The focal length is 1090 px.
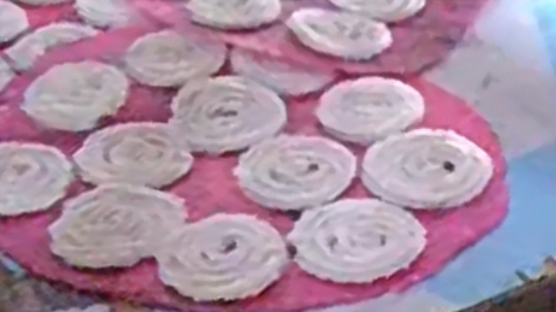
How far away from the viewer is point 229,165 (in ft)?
2.444

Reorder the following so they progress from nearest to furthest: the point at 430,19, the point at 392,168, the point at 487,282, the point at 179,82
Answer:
the point at 487,282 → the point at 392,168 → the point at 179,82 → the point at 430,19

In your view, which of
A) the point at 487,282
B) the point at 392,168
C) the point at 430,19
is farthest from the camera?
the point at 430,19

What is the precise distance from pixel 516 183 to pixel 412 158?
7.1 centimetres

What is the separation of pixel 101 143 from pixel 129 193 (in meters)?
0.066

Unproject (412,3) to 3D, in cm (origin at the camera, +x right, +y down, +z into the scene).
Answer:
(11.3, -12.8, 92.1)

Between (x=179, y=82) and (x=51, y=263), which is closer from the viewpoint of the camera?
(x=51, y=263)

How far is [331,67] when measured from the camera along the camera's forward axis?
2.748 ft

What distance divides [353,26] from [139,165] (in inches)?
9.63

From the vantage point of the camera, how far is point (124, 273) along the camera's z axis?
25.73 inches

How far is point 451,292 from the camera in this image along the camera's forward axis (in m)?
0.628

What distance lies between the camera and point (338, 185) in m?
0.712

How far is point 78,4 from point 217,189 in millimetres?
311

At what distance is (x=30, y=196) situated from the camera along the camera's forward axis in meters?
0.752

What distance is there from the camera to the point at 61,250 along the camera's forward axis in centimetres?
66.5

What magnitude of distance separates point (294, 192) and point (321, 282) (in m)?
0.086

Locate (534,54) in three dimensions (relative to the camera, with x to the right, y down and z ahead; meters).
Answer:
(0.200, -0.079, 0.853)

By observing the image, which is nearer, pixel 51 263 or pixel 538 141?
pixel 51 263

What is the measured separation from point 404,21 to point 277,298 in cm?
34.6

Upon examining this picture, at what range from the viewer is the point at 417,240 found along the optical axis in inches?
26.34

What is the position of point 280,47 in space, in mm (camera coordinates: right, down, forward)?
(2, -84, 847)

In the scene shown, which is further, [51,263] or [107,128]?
[107,128]

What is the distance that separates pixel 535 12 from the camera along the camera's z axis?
2.979 feet
